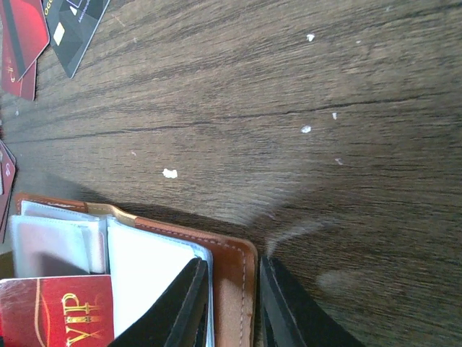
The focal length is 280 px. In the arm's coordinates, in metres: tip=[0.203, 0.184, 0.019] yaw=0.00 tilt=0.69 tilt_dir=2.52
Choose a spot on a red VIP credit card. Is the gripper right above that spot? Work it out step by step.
Red VIP credit card: pixel (23, 88)
Going straight down, the gripper lands at: (240, 271)
Gap right in the picture ≈ -0.177 m
Gap up in the picture ≈ 0.087 m
Picture right, in the arm's axes = (cos(yaw), sin(yaw)) = (cos(0.00), sin(0.00)) = (1.000, 0.000)
Picture up, in the arm's axes = (-sin(yaw), cos(yaw)) = (0.000, 1.000)
Move = gap right · picture right + gap up · picture up = -0.177 · (1.000, 0.000) + 0.087 · (0.000, 1.000) = (-0.177, 0.087) m
Goal = tip + move = (0.203, 0.184) + (-0.177, 0.087) = (0.026, 0.271) m
Length of the move = √((-0.177)² + 0.087²) = 0.197 m
Lined up (within 0.02 m)? 0.197 ≥ 0.02, so no
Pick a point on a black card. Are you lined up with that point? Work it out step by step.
Black card: pixel (73, 19)
Going straight down, the gripper lands at: (240, 271)
Gap right in the picture ≈ -0.108 m
Gap up in the picture ≈ 0.115 m
Picture right, in the arm's axes = (cos(yaw), sin(yaw)) = (cos(0.00), sin(0.00)) = (1.000, 0.000)
Picture up, in the arm's axes = (-sin(yaw), cos(yaw)) = (0.000, 1.000)
Move = gap right · picture right + gap up · picture up = -0.108 · (1.000, 0.000) + 0.115 · (0.000, 1.000) = (-0.108, 0.115) m
Goal = tip + move = (0.203, 0.184) + (-0.108, 0.115) = (0.095, 0.299) m
Length of the move = √((-0.108)² + 0.115²) = 0.158 m
Lined up (within 0.02 m)? 0.158 ≥ 0.02, so no
